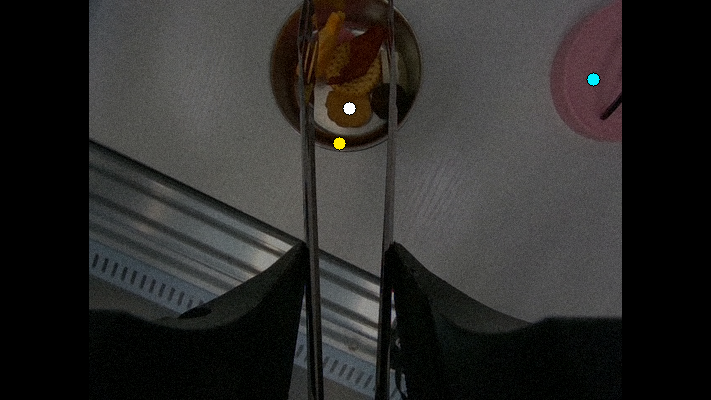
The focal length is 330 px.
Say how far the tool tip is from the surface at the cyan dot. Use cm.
The surface at the cyan dot lies roughly 29 cm from the fingertips.
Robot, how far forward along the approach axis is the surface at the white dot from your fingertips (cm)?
The fingertips would come level with the surface at the white dot after a forward move of 17 cm.
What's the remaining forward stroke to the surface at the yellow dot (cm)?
Counting only the direction the gripper points, the surface at the yellow dot is ahead of the jaw tips by 15 cm.
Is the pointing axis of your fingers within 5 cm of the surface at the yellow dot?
No.
